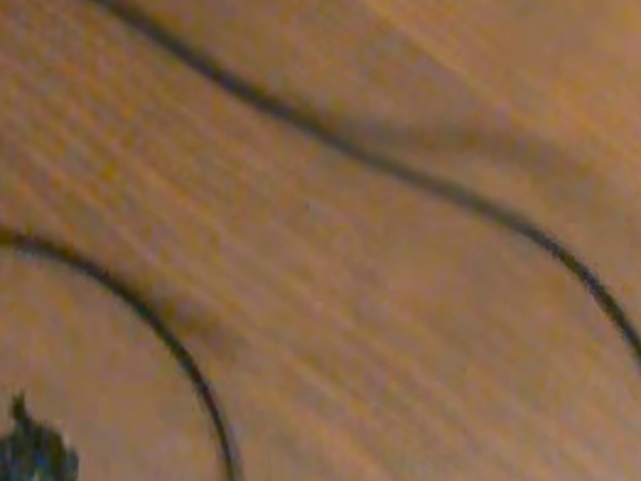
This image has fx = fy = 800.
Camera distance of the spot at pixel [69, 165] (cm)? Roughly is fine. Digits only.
24

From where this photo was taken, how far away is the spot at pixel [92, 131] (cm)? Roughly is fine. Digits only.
24

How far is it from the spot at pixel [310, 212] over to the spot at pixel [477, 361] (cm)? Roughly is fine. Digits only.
6

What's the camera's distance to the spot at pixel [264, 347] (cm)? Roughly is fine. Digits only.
22

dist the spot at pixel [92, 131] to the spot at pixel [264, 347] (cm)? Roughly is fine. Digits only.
8

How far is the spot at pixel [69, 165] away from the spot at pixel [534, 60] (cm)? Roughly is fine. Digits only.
13

